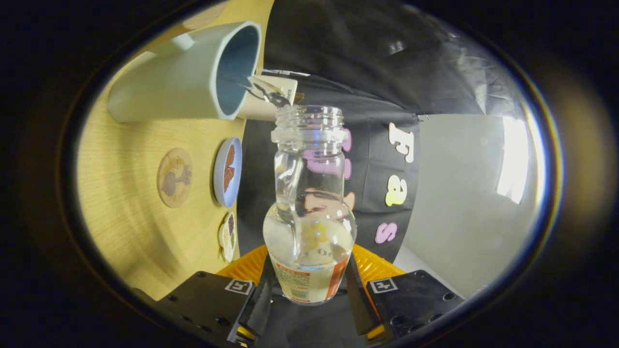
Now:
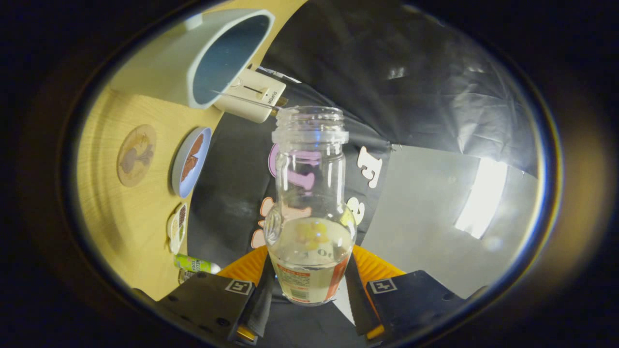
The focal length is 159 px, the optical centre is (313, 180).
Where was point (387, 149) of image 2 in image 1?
[414, 121]
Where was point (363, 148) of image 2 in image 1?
[391, 124]
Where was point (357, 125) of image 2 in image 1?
[378, 104]
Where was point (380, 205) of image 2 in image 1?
[421, 179]
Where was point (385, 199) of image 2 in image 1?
[424, 172]
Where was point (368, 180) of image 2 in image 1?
[404, 155]
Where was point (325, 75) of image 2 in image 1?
[329, 62]
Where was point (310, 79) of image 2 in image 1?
[317, 69]
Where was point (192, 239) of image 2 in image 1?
[243, 245]
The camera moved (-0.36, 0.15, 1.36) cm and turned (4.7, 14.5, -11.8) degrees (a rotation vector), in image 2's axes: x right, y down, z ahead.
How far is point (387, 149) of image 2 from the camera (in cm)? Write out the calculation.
Same point in image 1: (414, 121)
Lens distortion: too large to triangulate
Depth ≈ 150.8 cm
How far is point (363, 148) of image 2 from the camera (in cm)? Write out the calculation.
Same point in image 1: (391, 124)
Lens distortion: too large to triangulate
Depth ≈ 126.9 cm
